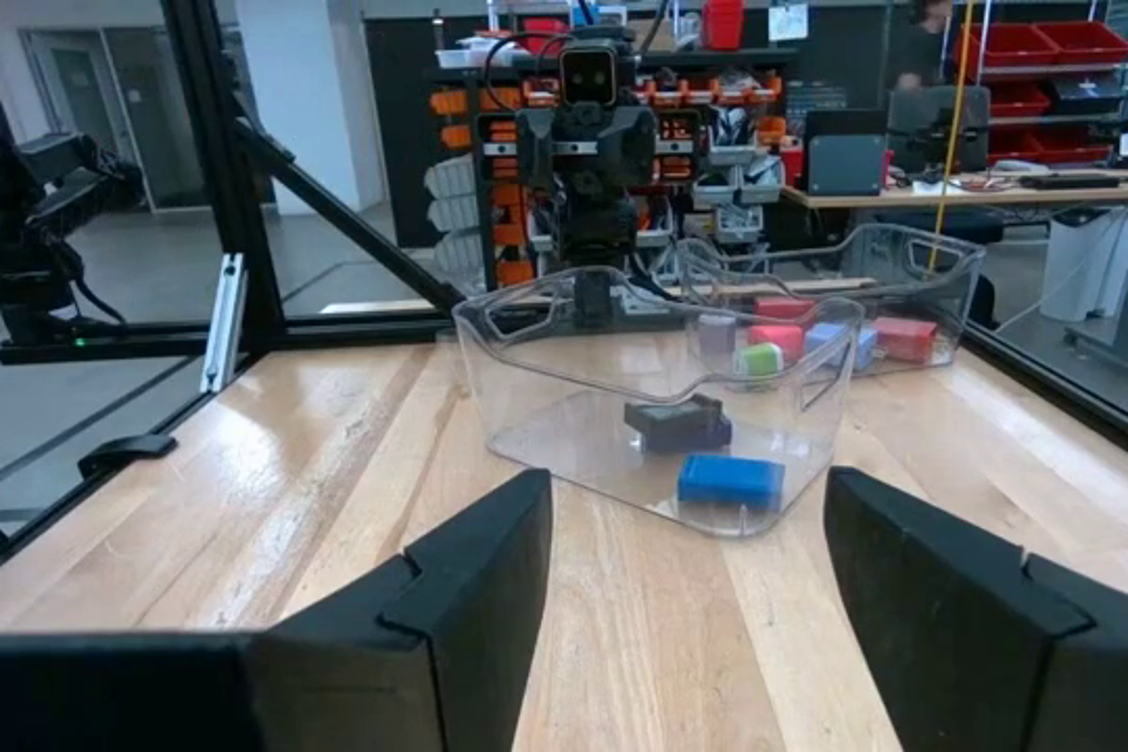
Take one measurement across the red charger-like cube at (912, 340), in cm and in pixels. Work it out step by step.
Actual size ≈ 5.1 cm
Endpoints: (878, 335), (932, 344)
Apparent size = √((932 - 878)² + (344 - 335)²) = 55 px
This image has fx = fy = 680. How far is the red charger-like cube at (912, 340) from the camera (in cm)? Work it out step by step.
Distance from the camera = focal length × actual size / apparent size = 680 × 5.1 / 55 = 63.1 cm
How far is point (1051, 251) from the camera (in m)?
3.25
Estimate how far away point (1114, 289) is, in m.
3.05
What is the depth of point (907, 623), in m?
0.08
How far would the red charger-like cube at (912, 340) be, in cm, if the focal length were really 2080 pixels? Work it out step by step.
Distance from the camera = focal length × actual size / apparent size = 2080 × 5.1 / 55 = 192.9 cm
